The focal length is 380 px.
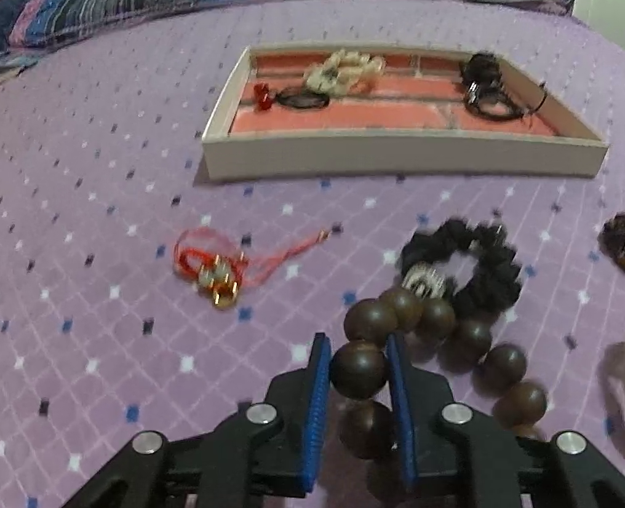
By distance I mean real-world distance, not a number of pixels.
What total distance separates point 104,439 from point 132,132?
0.977 ft

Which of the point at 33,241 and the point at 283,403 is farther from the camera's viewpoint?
the point at 33,241

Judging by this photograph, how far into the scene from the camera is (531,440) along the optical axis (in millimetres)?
65

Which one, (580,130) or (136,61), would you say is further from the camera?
(136,61)

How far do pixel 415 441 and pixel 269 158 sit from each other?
8.38 inches

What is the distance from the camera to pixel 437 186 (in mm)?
247

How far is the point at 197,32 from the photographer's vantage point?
63.6cm

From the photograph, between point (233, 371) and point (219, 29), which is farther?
point (219, 29)

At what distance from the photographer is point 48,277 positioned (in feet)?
0.659

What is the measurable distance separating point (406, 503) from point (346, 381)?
5.8 cm

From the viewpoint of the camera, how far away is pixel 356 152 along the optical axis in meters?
0.246

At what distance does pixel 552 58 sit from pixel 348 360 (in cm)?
68.3

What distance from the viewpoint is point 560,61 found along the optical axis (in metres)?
0.494

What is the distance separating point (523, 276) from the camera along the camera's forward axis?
0.184 m

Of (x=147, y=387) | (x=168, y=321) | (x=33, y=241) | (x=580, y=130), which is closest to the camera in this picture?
(x=147, y=387)

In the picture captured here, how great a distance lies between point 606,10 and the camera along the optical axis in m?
0.880

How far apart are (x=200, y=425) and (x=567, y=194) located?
0.283m

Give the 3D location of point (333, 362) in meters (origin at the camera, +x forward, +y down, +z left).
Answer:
(0.112, 0.033, -0.006)

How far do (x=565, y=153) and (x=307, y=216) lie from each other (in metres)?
0.208

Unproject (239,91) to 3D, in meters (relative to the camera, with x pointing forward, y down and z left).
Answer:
(0.356, -0.163, 0.077)

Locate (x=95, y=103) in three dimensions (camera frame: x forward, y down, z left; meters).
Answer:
(0.415, -0.194, 0.294)

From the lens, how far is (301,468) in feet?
0.212

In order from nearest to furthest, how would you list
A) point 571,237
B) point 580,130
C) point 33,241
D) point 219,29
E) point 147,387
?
point 147,387 < point 571,237 < point 33,241 < point 580,130 < point 219,29
